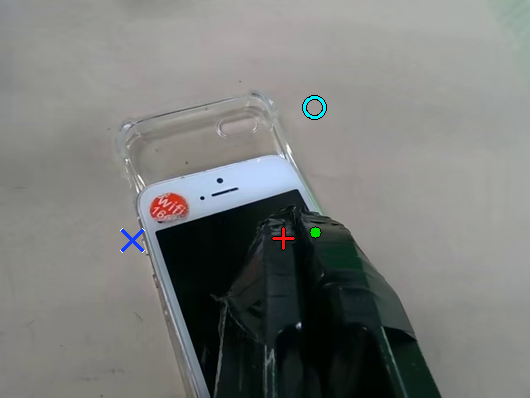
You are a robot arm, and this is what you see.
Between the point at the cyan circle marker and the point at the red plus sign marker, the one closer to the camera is the point at the red plus sign marker.
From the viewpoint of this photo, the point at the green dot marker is 2.9 inches away.
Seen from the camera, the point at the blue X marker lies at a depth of 4.6 inches.
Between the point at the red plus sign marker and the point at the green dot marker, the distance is 0.3 inches.
